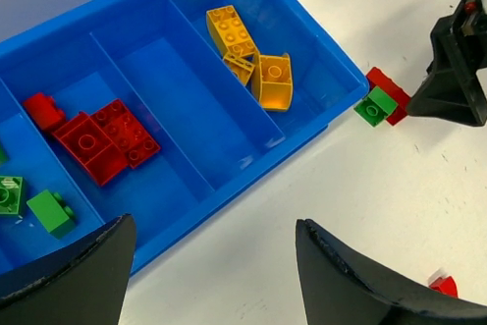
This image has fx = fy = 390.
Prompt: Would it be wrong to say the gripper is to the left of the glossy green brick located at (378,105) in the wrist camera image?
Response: no

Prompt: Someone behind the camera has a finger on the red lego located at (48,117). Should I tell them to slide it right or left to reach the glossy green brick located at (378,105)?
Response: right

